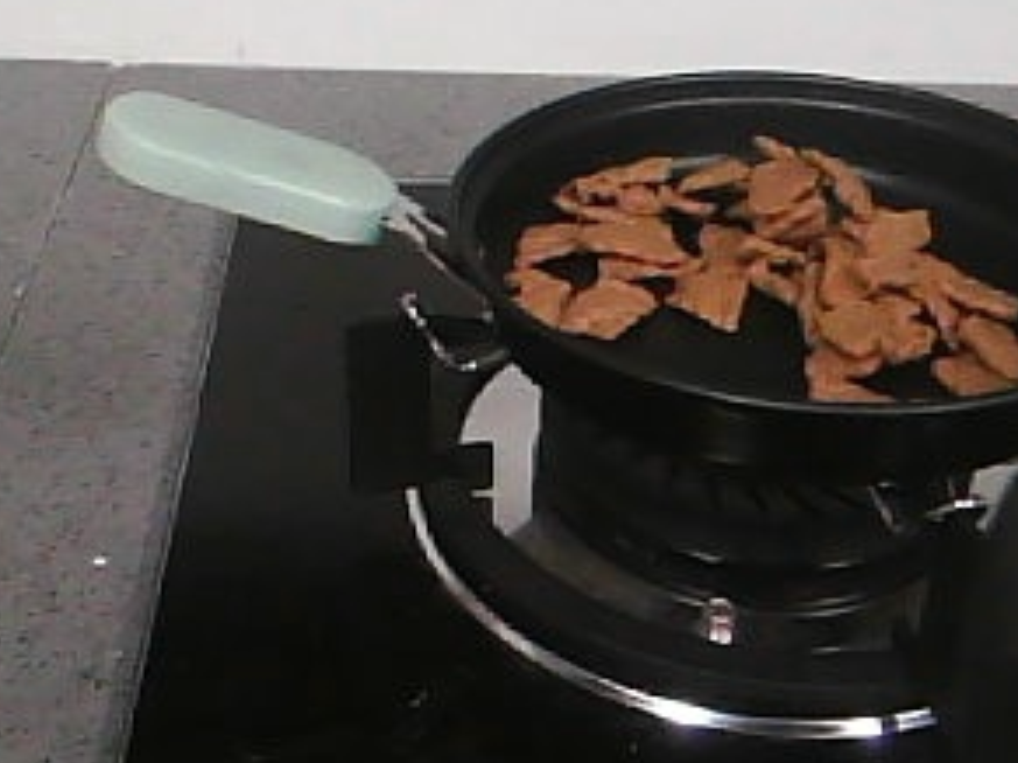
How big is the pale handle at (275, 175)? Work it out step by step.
Physical span ≈ 6.6 cm
Endpoints: (103, 125), (398, 212)
Span in the image = √((398 − 103)² + (212 − 125)²) = 308 px
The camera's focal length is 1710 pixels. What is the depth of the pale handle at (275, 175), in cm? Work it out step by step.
Depth = focal length × physical span / span in the image = 1710 × 6.6 / 308 = 36.6 cm
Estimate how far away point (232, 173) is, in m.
0.364
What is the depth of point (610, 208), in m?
0.443
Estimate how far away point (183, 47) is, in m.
0.683
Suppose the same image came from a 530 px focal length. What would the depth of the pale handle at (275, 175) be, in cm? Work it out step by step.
Depth = focal length × physical span / span in the image = 530 × 6.6 / 308 = 11.4 cm
